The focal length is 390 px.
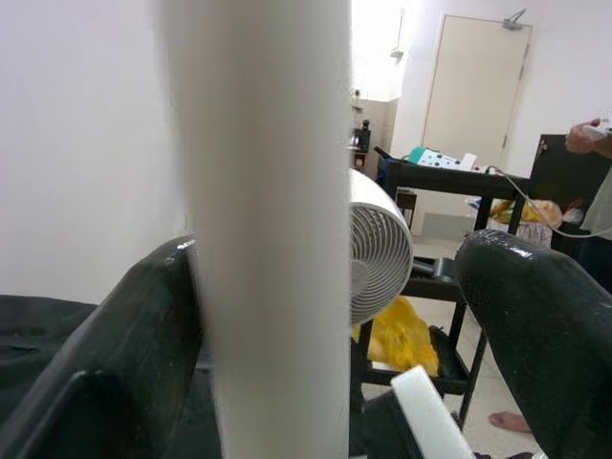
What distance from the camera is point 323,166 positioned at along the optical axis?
2.53 inches

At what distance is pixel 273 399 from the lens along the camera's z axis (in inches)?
2.83

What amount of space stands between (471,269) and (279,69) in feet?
0.203

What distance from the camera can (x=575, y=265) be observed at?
0.072 meters

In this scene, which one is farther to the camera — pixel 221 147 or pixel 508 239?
pixel 508 239

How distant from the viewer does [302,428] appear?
0.243 feet

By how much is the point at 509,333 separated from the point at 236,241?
5.6 cm

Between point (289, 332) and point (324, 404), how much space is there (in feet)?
0.064

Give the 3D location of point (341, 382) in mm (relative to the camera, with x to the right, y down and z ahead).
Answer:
(7, 34, 84)

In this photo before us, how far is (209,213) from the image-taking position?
6.5 cm

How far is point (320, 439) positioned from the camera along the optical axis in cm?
7.7

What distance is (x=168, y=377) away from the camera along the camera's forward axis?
0.215ft

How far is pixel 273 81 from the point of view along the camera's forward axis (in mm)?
62

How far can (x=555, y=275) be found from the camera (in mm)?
69

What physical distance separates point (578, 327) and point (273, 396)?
53mm

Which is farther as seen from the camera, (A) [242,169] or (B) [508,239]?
(B) [508,239]

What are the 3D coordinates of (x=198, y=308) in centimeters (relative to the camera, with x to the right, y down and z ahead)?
(-2.2, 1.6, 7.7)

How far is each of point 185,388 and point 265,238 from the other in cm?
3.4

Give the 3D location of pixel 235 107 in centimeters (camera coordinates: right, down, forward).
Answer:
(-1.2, -1.9, 6.2)
